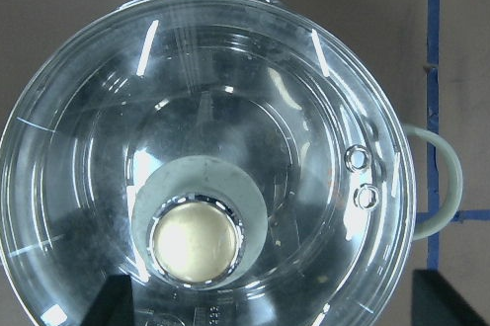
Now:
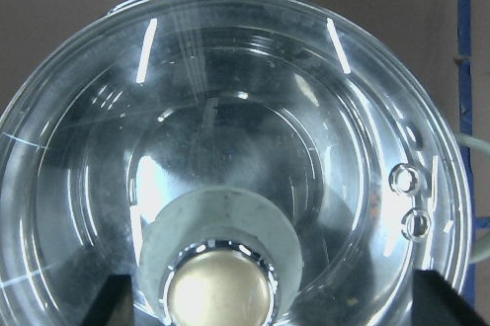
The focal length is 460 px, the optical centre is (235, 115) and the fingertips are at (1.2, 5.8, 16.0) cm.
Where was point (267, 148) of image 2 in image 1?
[250, 138]
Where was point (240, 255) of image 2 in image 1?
[214, 207]
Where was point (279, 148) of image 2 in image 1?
[261, 138]
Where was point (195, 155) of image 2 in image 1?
[186, 141]
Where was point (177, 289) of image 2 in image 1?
[160, 234]
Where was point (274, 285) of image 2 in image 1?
[240, 236]
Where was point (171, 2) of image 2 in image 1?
[170, 2]
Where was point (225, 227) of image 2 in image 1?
[204, 187]
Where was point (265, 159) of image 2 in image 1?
[248, 147]
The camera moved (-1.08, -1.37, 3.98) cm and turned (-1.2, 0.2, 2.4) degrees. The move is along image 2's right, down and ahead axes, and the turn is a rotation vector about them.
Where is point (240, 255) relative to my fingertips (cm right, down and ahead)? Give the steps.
Match in image 1: (214, 207)
Lens distortion: small
Without the rotation = (214, 207) rotated by (1.2, -0.2, -2.4) degrees = (216, 198)
Parallax in y = 198 − 255 = -57 px
Pixels from centre = 198 − 115 = 83 px
Depth = (focal length × move down − pixels from centre × move ahead) / parallax = (460 × (-1.37) − 83 × 3.98) / (-57) = (-630.2 − 330.34) / (-57) = -960.54 / (-57) = 16.9 cm
Right of the camera = (x − centre x) × depth / focal length = (240 − 235) × 16.9 / 460 = 0.2 cm
Down from the camera = (y − centre y) × depth / focal length = (255 − 115) × 16.9 / 460 = 5.1 cm
Offset = (right, down, depth) − fingertips = (0.2, 5.1, 16.9) − (1.2, 5.8, 16.0) = (-1.0, -0.7, 0.9) cm
Would the fingertips close on that exact spot? maybe
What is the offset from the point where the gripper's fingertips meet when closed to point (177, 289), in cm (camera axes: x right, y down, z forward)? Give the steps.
Match in image 1: (160, 234)
Lens distortion: small
Without the rotation = (160, 234) rotated by (1.2, -0.2, -2.4) degrees = (164, 227)
Parallax in y = 227 − 289 = -62 px
Pixels from centre = 227 − 115 = 112 px
Depth = (focal length × move down − pixels from centre × move ahead) / parallax = (460 × (-1.37) − 112 × 3.98) / (-62) = (-630.2 − 445.76) / (-62) = -1075.96 / (-62) = 17.4 cm
Right of the camera = (x − centre x) × depth / focal length = (177 − 235) × 17.4 / 460 = -2.2 cm
Down from the camera = (y − centre y) × depth / focal length = (289 − 115) × 17.4 / 460 = 6.6 cm
Offset = (right, down, depth) − fingertips = (-2.2, 6.6, 17.4) − (1.2, 5.8, 16.0) = (-3.4, 0.8, 1.4) cm
Would the fingertips close on that exact spot? maybe
